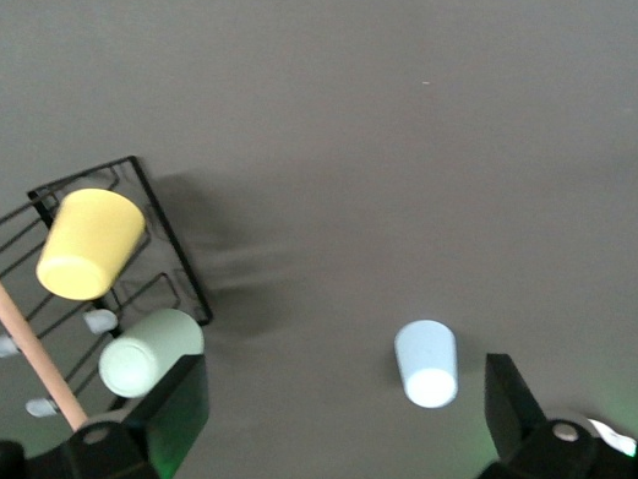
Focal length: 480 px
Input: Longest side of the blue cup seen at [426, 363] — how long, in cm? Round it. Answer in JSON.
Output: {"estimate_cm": 11}
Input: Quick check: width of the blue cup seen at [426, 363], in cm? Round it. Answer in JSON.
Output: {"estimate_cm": 7}
